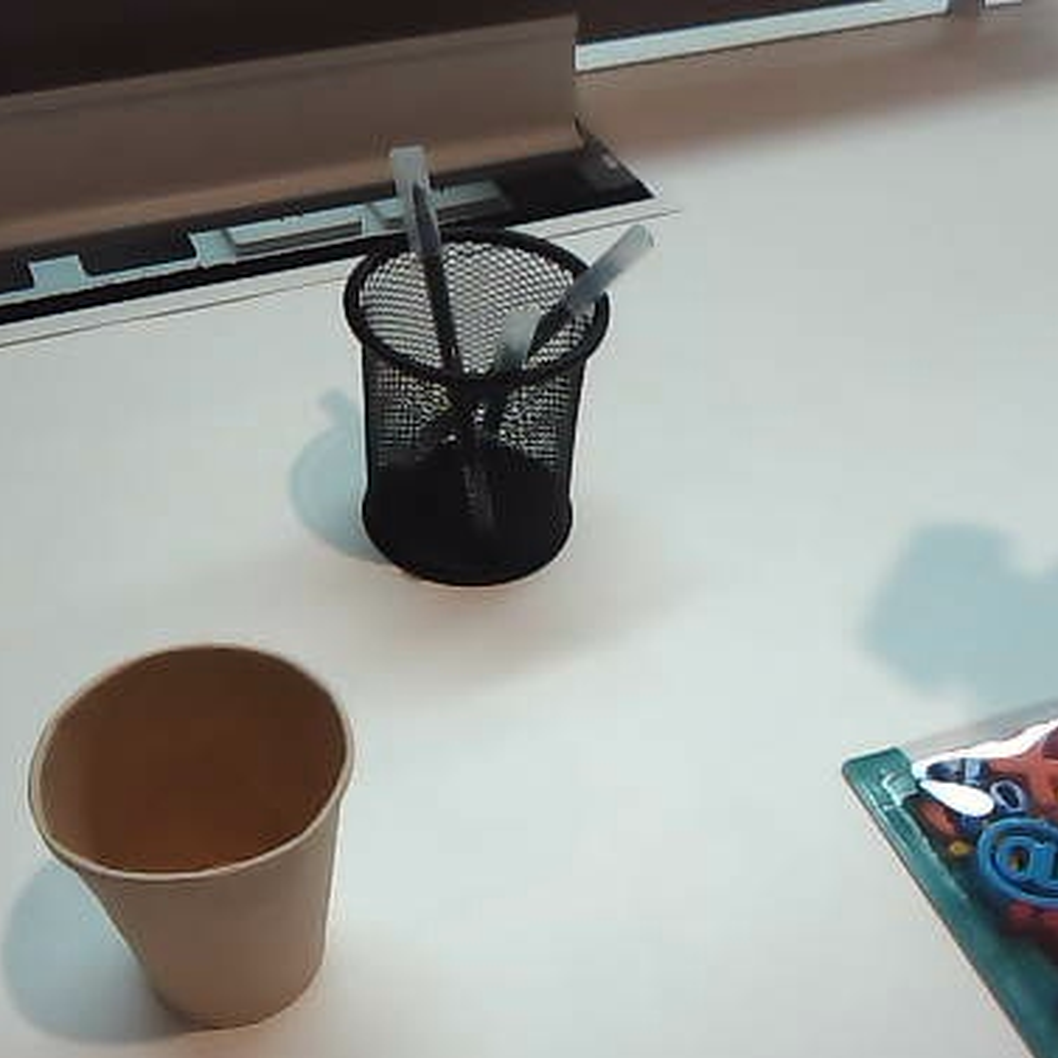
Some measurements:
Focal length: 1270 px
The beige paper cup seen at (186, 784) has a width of 72 millimeters.
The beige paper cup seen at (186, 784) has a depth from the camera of 361 millimeters.
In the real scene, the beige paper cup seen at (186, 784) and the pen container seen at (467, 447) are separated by 151 millimeters, point to point.
